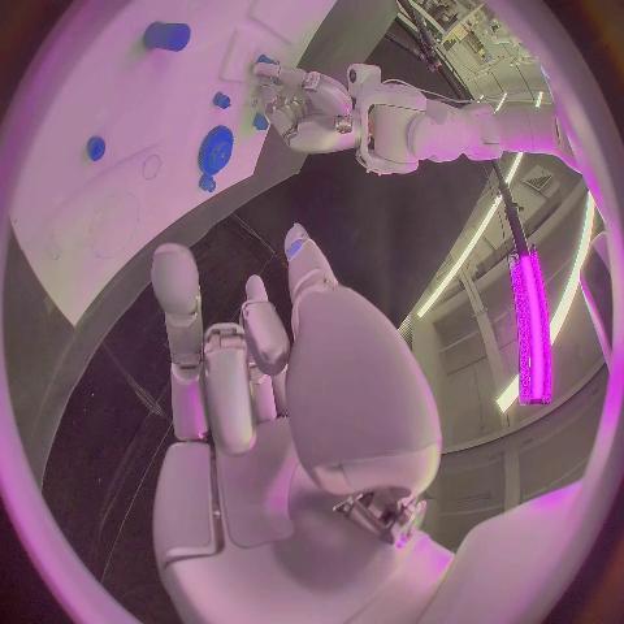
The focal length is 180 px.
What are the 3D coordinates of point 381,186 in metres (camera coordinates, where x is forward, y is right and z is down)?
(0.833, 0.424, -0.562)

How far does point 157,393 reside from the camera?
1.630 feet

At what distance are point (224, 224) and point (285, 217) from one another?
1.104 ft

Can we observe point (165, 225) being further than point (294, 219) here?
No

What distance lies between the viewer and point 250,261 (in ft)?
2.73

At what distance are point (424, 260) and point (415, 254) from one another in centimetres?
8.7

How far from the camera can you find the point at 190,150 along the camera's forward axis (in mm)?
149

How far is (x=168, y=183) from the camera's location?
0.15 metres

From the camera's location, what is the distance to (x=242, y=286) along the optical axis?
2.593 ft

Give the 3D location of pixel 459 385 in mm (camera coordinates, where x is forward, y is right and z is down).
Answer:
(1660, 1976, 760)

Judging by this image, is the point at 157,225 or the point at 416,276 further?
the point at 416,276

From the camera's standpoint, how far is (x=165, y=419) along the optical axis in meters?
0.49

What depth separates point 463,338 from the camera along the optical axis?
184.6 cm

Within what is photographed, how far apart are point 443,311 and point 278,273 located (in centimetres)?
277.0

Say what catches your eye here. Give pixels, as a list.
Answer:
- board [79,196]

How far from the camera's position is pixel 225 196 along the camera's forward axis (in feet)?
0.99

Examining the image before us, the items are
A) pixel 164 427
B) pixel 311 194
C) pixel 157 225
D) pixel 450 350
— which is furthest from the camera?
pixel 450 350

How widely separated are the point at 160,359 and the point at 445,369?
2898mm
